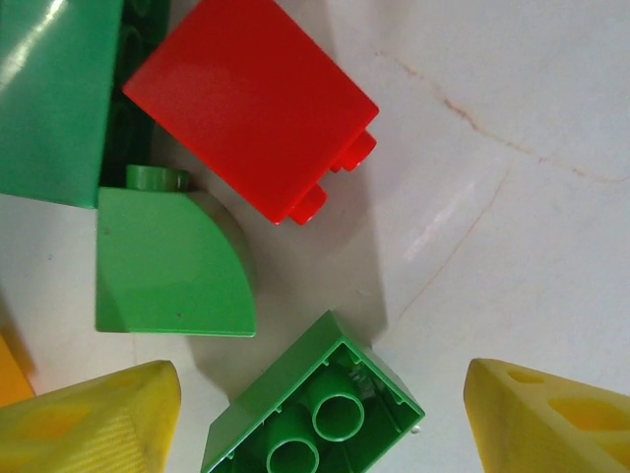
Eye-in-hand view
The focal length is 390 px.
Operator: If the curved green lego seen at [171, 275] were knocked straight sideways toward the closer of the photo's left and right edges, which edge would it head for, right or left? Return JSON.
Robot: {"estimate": "left"}
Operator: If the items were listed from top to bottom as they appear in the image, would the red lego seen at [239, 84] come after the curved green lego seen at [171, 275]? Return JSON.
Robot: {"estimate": "no"}
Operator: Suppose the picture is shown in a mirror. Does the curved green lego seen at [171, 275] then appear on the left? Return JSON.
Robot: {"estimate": "no"}
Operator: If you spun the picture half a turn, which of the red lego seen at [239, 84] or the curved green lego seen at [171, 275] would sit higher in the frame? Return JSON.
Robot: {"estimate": "the curved green lego"}
